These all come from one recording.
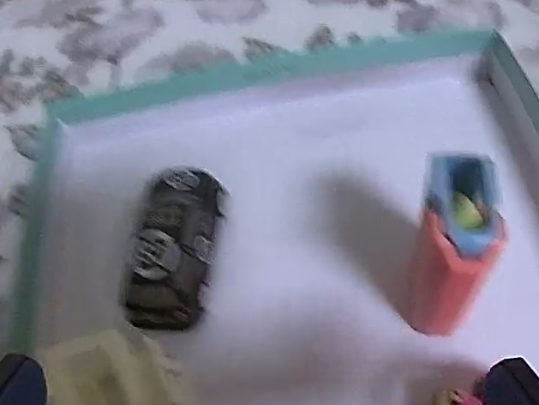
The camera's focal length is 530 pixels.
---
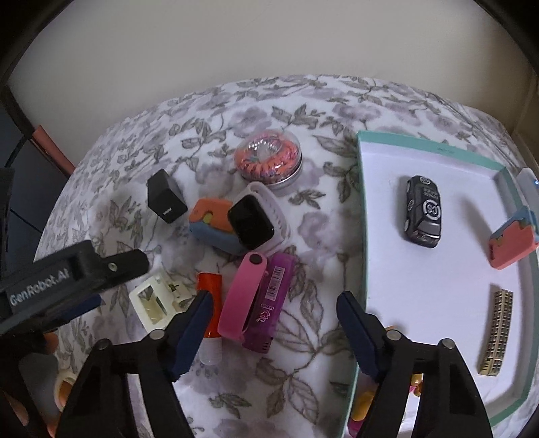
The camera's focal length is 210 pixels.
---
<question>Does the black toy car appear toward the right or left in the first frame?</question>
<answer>left</answer>
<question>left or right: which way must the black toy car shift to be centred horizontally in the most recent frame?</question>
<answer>left</answer>
